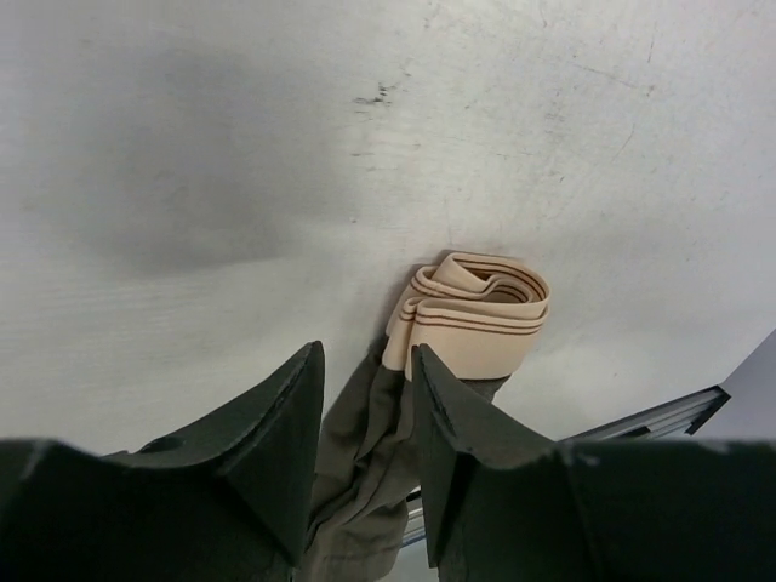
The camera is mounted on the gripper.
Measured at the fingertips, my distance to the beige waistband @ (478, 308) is seven centimetres.
